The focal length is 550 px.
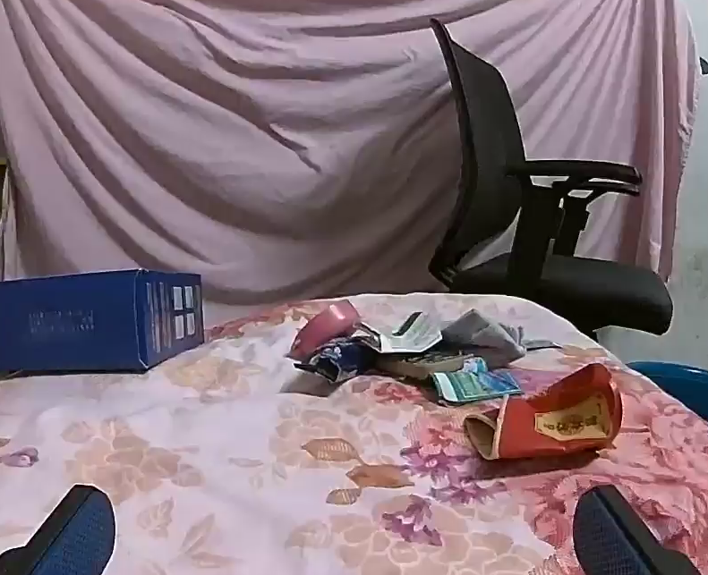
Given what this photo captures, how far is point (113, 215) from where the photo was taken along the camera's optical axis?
47.55 inches

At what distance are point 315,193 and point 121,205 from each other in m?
0.464

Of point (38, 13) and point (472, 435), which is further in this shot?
point (38, 13)

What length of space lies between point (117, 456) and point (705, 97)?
6.092 ft

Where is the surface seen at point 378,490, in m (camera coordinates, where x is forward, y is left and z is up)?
(0.267, -0.013, -0.103)

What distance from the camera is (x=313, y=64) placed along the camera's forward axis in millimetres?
1235

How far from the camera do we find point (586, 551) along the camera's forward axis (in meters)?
0.098

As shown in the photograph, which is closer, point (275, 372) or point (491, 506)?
point (491, 506)

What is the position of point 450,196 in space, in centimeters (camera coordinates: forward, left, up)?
(133.7, -23.9, 22.7)

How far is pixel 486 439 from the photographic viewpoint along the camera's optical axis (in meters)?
0.308

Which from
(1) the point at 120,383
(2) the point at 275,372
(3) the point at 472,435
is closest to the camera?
(3) the point at 472,435

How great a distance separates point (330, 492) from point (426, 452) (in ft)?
0.232

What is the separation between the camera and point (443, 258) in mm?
1157

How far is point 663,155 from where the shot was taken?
1314 mm

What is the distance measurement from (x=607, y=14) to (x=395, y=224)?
89.5cm

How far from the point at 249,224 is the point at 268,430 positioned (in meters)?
1.012

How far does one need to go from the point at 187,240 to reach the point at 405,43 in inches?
28.28

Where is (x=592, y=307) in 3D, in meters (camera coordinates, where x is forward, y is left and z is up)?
(0.852, -0.397, -0.027)

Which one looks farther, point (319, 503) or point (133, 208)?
point (133, 208)

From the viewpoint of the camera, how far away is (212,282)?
1276mm

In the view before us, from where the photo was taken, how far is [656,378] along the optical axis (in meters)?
0.641

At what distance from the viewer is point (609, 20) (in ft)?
4.342

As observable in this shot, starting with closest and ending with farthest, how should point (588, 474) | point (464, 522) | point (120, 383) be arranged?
1. point (464, 522)
2. point (588, 474)
3. point (120, 383)
